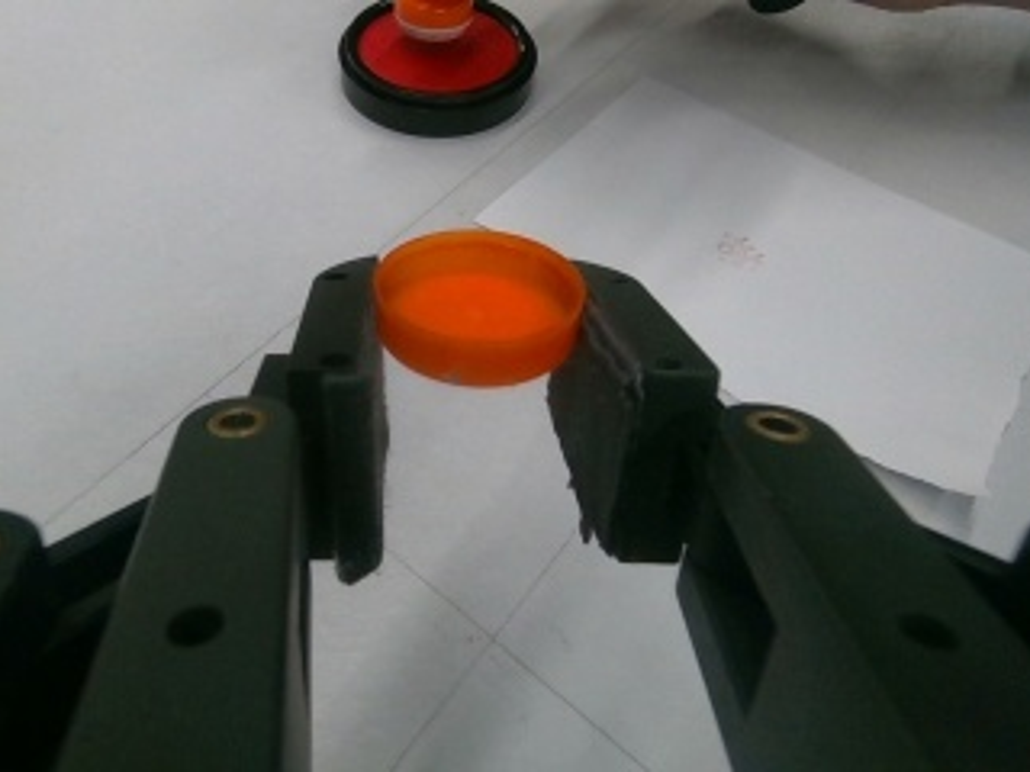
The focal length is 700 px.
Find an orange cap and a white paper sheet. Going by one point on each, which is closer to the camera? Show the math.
Orange cap: at (481, 294), depth ≈ 11.3 cm
White paper sheet: at (870, 313), depth ≈ 19.5 cm
Compare the depths: 11.3 < 19.5
Answer: orange cap
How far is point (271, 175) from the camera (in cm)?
22.0
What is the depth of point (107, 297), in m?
0.19
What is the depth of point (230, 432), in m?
0.08
